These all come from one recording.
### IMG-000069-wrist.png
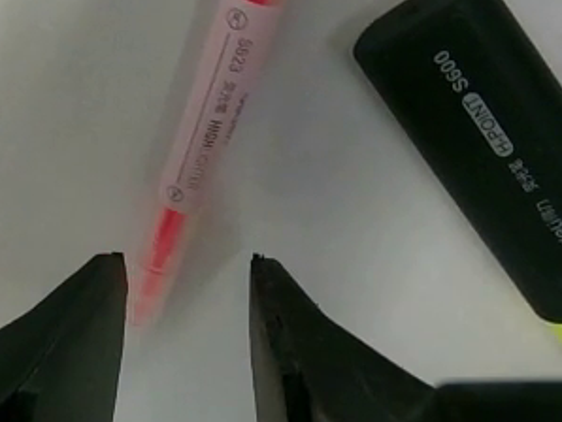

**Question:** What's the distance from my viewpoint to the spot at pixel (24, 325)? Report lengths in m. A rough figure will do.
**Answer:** 0.10 meters

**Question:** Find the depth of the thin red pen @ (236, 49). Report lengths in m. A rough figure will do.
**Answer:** 0.13 meters

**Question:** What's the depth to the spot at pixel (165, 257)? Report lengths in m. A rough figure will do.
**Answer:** 0.16 meters

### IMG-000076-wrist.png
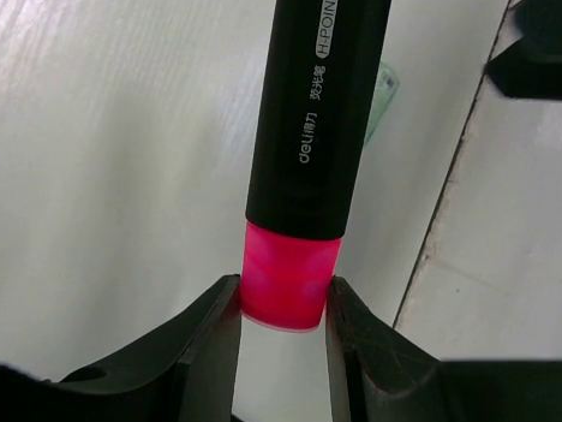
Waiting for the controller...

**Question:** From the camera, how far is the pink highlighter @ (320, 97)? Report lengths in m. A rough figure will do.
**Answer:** 0.11 meters

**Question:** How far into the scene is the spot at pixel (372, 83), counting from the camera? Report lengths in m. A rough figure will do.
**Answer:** 0.12 meters

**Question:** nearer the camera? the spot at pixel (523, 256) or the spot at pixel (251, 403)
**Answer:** the spot at pixel (251, 403)

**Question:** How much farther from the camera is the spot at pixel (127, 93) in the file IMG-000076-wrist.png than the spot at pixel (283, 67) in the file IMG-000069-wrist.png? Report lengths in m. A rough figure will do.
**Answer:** 0.11 meters

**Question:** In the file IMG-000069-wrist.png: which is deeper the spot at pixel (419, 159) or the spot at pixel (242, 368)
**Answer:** the spot at pixel (242, 368)

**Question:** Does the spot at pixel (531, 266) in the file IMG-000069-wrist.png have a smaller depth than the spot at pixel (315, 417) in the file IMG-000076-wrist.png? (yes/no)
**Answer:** yes

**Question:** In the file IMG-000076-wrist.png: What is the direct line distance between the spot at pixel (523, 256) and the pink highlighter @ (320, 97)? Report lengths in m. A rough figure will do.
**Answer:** 0.42 meters

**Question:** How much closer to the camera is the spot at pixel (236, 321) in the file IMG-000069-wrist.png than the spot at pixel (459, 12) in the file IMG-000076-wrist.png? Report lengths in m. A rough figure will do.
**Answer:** 0.18 meters

